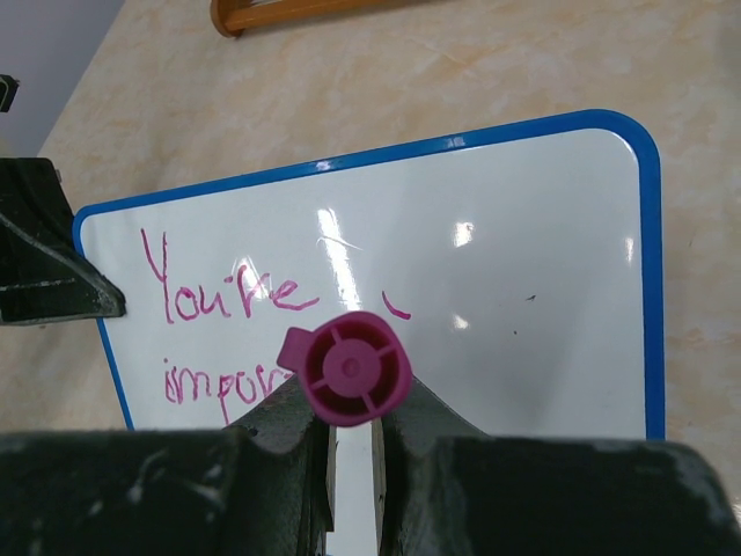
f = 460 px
(1) Width across the pink marker at (351, 365), please. Use mm. Answer in JSON.
Solution: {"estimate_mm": 17}
(2) Of the two, the pink marker at (351, 365) and the whiteboard at (503, 243), which is closest to the camera? Answer in JSON.
Solution: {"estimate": "pink marker"}
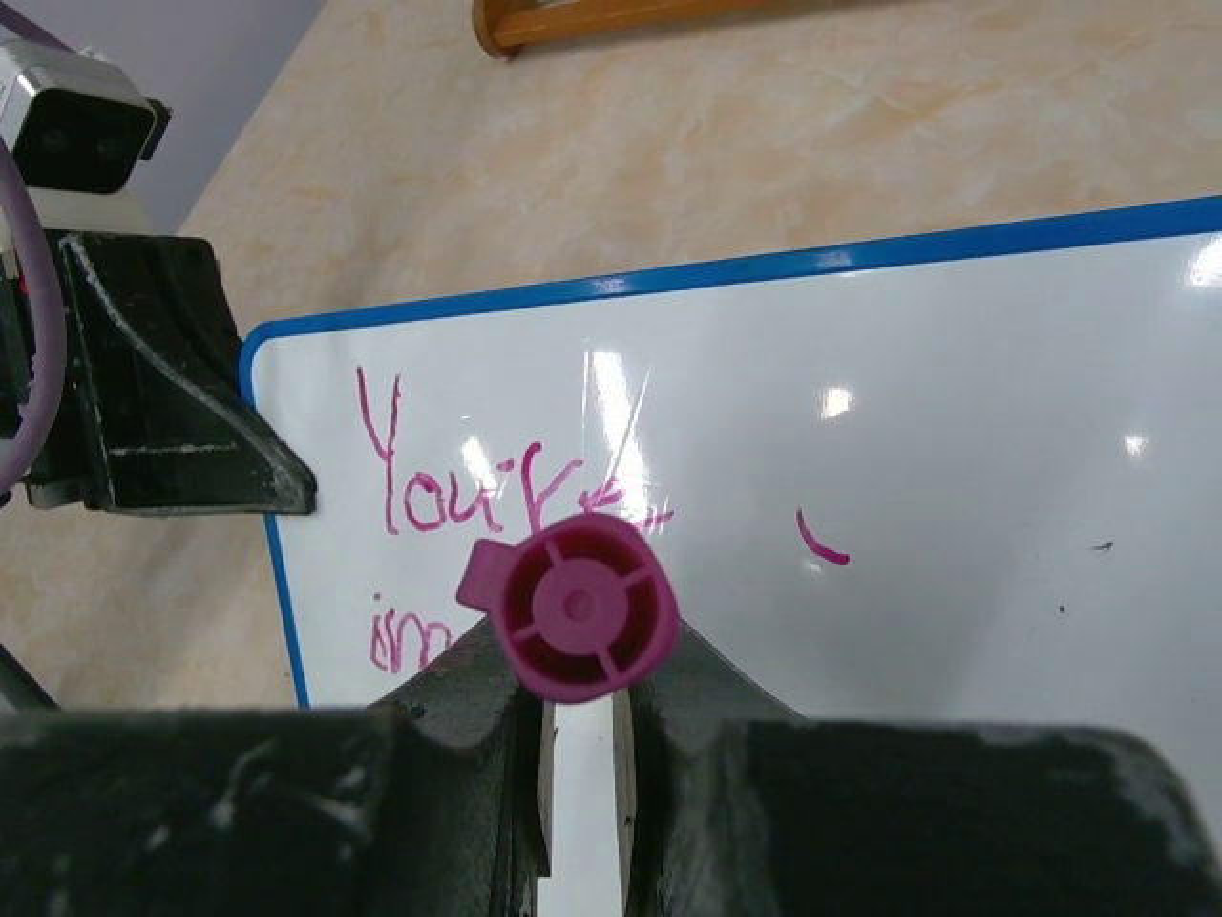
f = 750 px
(3) Of the two, the pink marker at (579, 602) and the whiteboard at (913, 467), which is closest to the camera? Answer in JSON.
Solution: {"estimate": "pink marker"}
